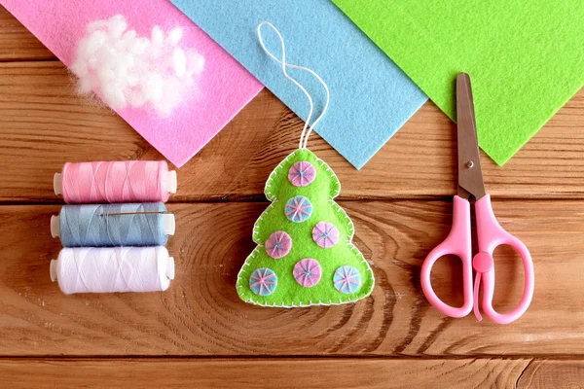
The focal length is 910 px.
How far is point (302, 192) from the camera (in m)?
0.49
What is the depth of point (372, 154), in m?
0.51
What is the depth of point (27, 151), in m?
0.52
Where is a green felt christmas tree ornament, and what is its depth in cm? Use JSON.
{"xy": [303, 232], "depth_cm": 48.8}
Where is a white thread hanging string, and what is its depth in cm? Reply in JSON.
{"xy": [296, 83], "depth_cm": 50.7}
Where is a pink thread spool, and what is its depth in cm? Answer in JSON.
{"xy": [115, 182], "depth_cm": 49.3}
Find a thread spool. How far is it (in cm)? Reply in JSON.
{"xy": [113, 269], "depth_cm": 48.5}
